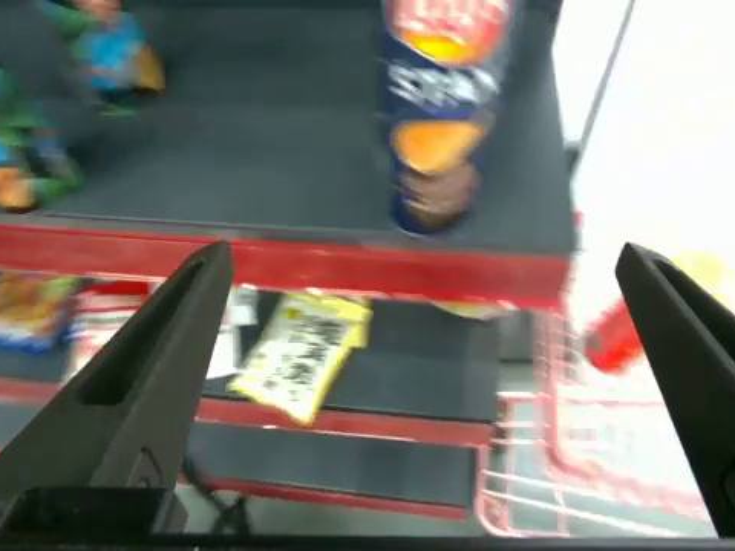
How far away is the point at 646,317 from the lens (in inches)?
4.30

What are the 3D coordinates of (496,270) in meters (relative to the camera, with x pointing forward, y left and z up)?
(0.334, -0.086, 0.003)

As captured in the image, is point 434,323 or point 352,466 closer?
point 434,323

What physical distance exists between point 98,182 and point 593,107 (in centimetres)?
69.2

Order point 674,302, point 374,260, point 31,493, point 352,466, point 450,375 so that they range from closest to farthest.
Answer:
point 31,493 < point 674,302 < point 374,260 < point 450,375 < point 352,466

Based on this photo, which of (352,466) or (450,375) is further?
(352,466)

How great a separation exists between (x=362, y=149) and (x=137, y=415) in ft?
1.11

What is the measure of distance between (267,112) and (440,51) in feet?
0.81

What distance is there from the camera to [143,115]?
0.44 metres

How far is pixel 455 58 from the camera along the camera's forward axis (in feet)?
0.72

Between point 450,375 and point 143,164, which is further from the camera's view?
point 450,375

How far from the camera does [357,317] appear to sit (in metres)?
0.75

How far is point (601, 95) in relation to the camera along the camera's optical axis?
74.7 centimetres

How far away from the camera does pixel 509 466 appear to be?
1.06 m

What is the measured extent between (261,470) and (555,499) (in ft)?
2.01

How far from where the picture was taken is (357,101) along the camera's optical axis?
16.82 inches

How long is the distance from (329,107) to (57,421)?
0.39 meters

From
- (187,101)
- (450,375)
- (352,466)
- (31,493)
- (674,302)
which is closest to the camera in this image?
(31,493)

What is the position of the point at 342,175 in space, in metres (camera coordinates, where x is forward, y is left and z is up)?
(0.378, 0.019, 0.075)

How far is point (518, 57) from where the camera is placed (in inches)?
17.11

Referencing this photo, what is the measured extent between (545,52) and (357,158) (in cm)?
19.8

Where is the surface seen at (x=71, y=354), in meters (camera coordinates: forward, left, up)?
(0.776, 0.448, -0.119)

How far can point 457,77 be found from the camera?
227mm
